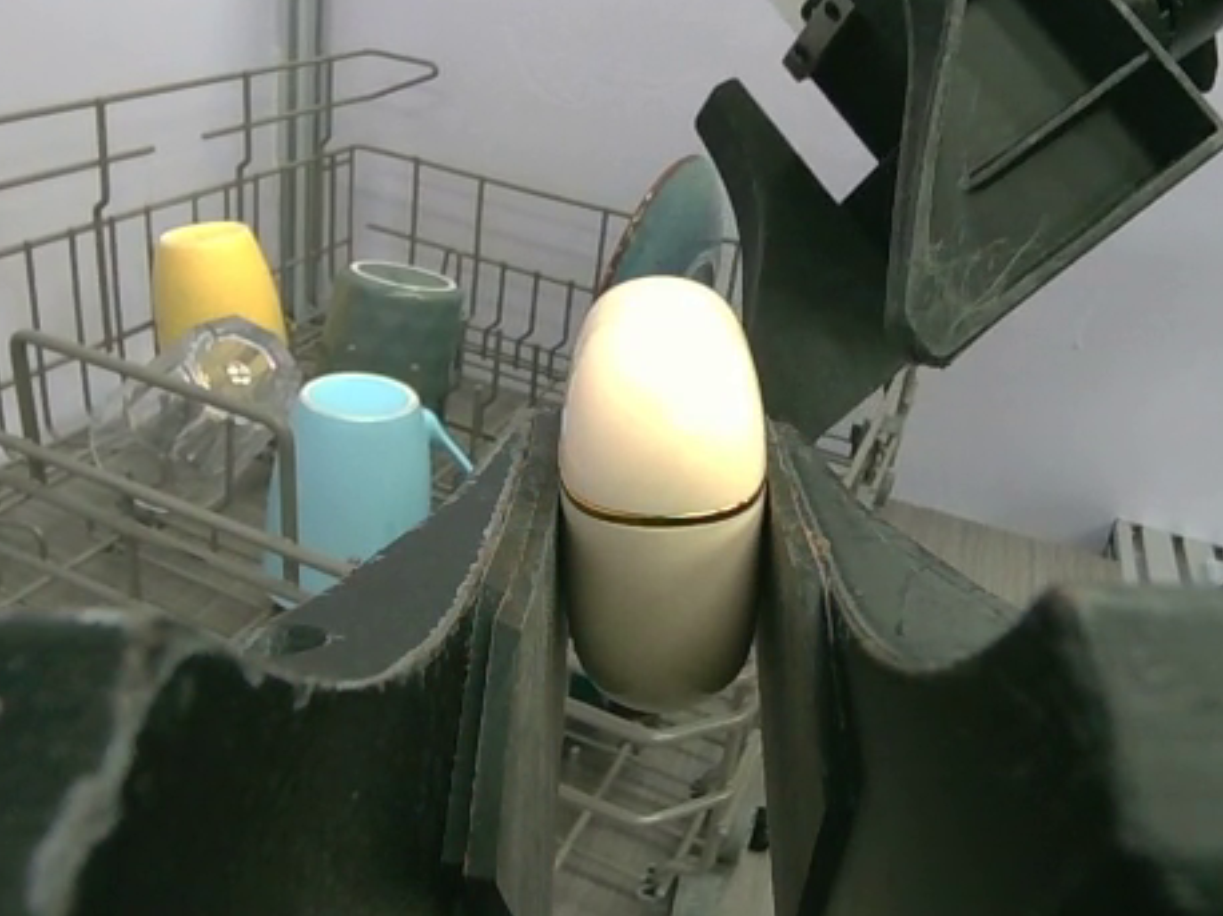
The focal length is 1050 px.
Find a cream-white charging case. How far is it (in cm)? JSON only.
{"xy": [663, 433], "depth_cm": 10.4}
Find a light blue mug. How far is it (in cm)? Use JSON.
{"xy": [367, 433], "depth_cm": 49.7}
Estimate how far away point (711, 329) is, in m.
0.116
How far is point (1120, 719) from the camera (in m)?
0.032
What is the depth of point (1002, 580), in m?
0.706
